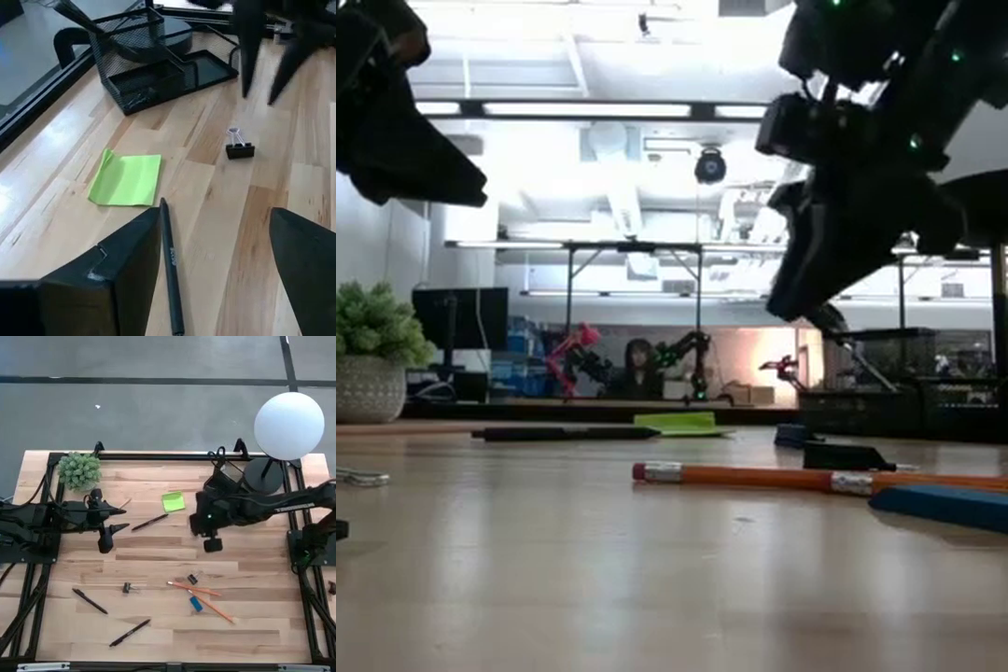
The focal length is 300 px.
How far is the small black binder clip seen at 239,147 laterally from where the fingertips are, in centimeters?
Right: 4 centimeters.

Quick check: fingertips to the small black binder clip seen at 239,147, along the approach axis, how far, in centimeters?
26 centimeters.

